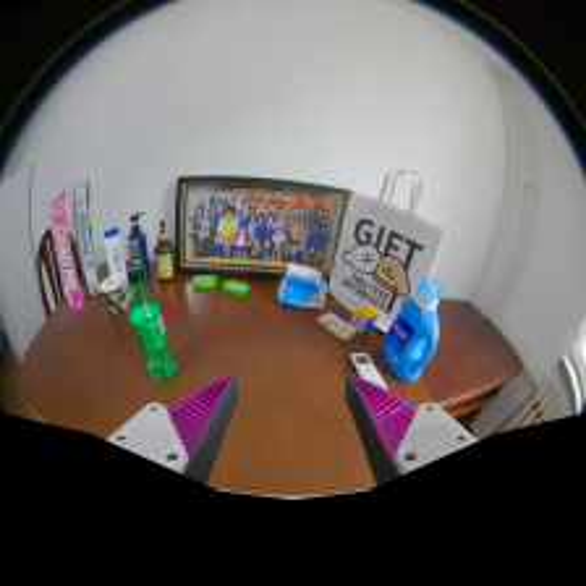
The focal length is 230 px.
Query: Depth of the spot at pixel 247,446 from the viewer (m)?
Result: 0.323 m.
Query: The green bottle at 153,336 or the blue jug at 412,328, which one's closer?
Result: Looks like the green bottle.
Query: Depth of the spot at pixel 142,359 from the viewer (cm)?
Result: Around 43.0 cm.
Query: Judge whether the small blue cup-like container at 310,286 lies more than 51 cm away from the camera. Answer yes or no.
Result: yes
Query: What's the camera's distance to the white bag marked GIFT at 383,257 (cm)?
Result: Its depth is about 60.0 cm.
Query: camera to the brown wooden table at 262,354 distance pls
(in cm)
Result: I'd say 52.1 cm.
